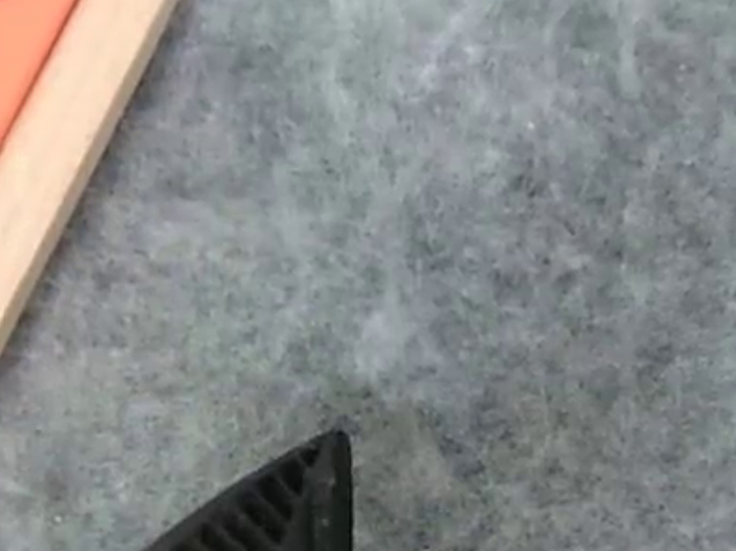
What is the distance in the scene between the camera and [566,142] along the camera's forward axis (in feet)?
0.453

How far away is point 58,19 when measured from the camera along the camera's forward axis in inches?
4.63

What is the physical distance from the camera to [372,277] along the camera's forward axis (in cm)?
13.2

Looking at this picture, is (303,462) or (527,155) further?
(527,155)

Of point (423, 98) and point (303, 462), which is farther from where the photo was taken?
point (423, 98)

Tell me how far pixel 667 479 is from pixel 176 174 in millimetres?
93

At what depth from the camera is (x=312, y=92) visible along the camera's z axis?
131mm

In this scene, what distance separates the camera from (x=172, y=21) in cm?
12.9

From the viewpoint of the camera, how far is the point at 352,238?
132 mm

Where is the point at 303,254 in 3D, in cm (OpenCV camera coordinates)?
(-1.0, -0.3, 13.1)

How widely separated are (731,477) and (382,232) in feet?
0.239

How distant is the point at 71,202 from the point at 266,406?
41mm

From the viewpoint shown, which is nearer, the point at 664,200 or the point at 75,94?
the point at 75,94

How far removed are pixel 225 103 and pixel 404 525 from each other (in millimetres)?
71

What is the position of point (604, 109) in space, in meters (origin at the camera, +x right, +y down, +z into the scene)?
(0.038, -0.027, 0.139)

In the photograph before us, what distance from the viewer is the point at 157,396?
0.127m

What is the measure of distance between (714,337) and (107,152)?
10.2 centimetres

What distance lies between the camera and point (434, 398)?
133 mm

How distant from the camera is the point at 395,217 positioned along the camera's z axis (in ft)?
0.437

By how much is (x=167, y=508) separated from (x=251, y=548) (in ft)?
0.097

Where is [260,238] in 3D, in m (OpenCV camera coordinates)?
(-0.016, -0.006, 0.130)
